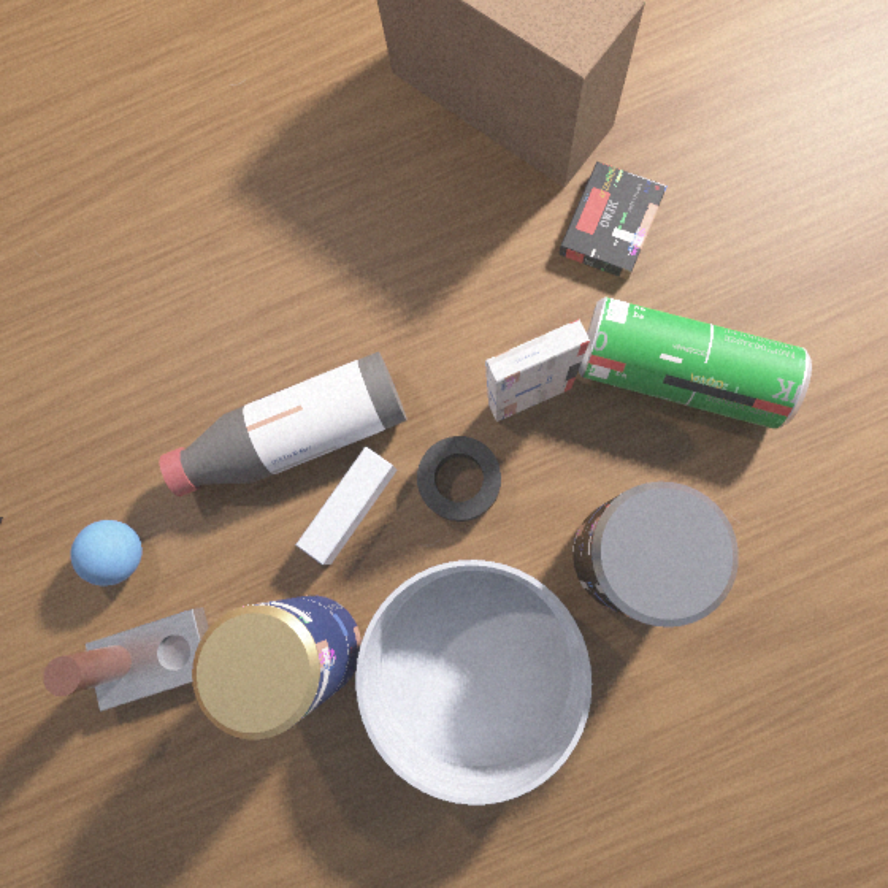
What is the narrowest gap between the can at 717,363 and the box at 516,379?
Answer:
0.5cm
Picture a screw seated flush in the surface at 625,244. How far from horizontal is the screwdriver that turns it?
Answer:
90 deg
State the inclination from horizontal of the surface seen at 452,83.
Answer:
90 deg
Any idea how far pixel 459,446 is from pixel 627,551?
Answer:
14.6cm
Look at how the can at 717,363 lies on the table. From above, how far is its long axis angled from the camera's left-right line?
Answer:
17 deg
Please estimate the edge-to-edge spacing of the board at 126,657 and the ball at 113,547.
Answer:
3.1cm
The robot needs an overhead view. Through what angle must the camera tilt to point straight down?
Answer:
10 deg
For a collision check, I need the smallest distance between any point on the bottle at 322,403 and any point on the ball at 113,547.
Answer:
3.9cm
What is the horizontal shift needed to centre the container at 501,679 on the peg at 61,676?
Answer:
23.3cm
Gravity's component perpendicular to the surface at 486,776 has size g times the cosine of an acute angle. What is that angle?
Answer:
85 deg
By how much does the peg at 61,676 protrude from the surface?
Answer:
5.9cm
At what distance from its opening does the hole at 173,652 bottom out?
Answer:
0.7cm
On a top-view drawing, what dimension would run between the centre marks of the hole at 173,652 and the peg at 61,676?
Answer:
4.0cm
